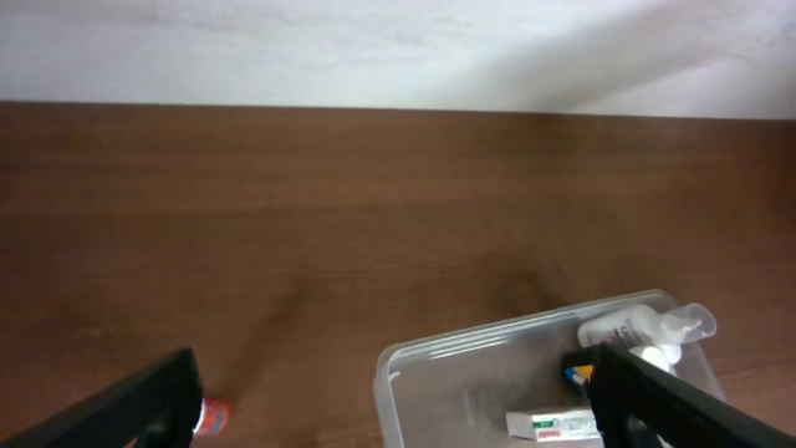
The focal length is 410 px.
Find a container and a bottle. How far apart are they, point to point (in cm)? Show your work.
Container: at (457, 377), depth ≈ 42.9 cm
Bottle: at (634, 325), depth ≈ 39.5 cm
Offset in the image plane ≈ 18.2 cm
Depth offset = 42.9 - 39.5 = 3.4 cm
Total distance = √(offset in the image plane² + depth offset²) = √(18.2² + 3.4²) = 18.5 cm
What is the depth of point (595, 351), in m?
0.416
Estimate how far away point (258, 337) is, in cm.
40.2
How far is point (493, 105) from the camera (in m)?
0.605
